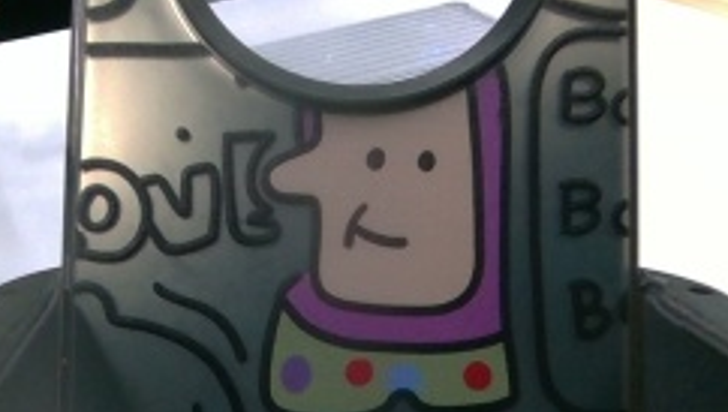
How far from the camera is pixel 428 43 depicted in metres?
0.38

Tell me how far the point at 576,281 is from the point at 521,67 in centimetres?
2.6

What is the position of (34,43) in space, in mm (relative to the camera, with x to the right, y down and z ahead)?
(-248, -123, 475)

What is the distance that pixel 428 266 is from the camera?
7.7 cm

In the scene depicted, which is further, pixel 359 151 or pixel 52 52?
pixel 52 52

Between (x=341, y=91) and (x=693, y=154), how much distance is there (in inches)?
10.85

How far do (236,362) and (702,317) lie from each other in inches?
2.11

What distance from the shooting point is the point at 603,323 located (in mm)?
79

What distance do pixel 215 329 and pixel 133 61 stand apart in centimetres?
3.3

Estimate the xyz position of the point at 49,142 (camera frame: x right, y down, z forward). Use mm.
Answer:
(-170, -35, 340)

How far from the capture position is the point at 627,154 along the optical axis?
8.2 cm

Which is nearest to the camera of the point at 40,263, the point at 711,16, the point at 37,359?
the point at 37,359

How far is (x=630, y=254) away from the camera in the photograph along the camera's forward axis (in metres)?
0.08

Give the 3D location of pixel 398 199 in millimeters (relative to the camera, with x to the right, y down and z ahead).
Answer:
(4, -1, 77)

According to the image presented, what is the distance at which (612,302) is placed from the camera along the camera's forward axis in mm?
80

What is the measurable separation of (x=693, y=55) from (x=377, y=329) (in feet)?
1.26

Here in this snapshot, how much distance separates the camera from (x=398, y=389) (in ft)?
0.25

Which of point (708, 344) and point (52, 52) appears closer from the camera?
point (708, 344)

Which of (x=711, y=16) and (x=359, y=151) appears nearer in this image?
(x=359, y=151)

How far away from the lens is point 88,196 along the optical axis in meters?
0.07

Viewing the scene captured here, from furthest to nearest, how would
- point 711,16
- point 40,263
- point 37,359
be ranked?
point 711,16 > point 40,263 > point 37,359

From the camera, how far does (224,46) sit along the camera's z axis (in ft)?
0.25
